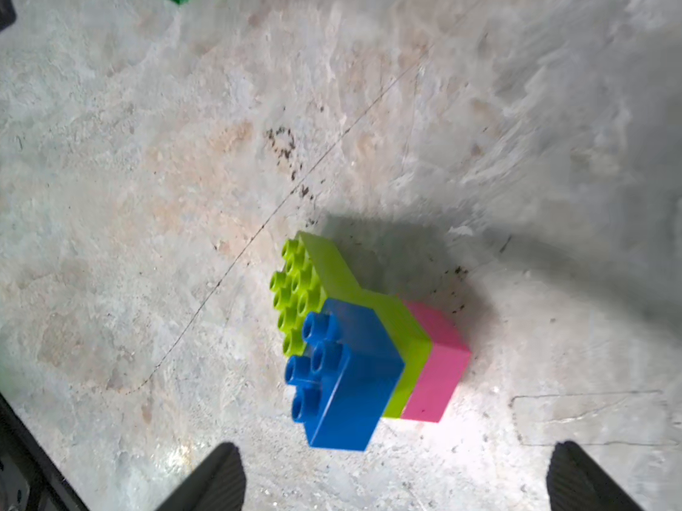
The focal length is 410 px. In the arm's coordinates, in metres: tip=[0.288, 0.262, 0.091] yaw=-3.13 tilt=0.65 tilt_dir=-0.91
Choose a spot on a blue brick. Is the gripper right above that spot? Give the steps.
Blue brick: at (345, 377)
Spot straight below the gripper: (464, 380)
Gap right in the picture ≈ -0.022 m
Gap up in the picture ≈ 0.012 m
Picture right, in the arm's axes = (cos(yaw), sin(yaw)) = (cos(-3.13), sin(-3.13)) = (-1.000, -0.012)
Picture up, in the arm's axes = (-sin(yaw), cos(yaw)) = (0.012, -1.000)
Move = gap right * picture right + gap up * picture up = -0.022 * (-1.000, -0.012) + 0.012 * (0.012, -1.000) = (0.022, -0.012) m
Target = tip + move = (0.288, 0.262) + (0.022, -0.012) = (0.310, 0.250) m
Length of the move = sqrt(0.022^2 + (-0.012)^2) = 0.025 m
Lined up (within 0.02 m)? 0.025 >= 0.02, so no
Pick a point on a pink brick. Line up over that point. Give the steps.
Pink brick: at (450, 354)
Spot straight below the gripper: (464, 380)
Gap right in the picture ≈ -0.003 m
Gap up in the picture ≈ 0.011 m
Picture right, in the arm's axes = (cos(yaw), sin(yaw)) = (cos(-3.13), sin(-3.13)) = (-1.000, -0.012)
Picture up, in the arm's axes = (-sin(yaw), cos(yaw)) = (0.012, -1.000)
Move = gap right * picture right + gap up * picture up = -0.003 * (-1.000, -0.012) + 0.011 * (0.012, -1.000) = (0.003, -0.011) m
Target = tip + move = (0.288, 0.262) + (0.003, -0.011) = (0.291, 0.251) m
Length of the move = sqrt(0.003^2 + (-0.011)^2) = 0.011 m
Already lined up (within 0.02 m)? 0.011 < 0.02, so yes
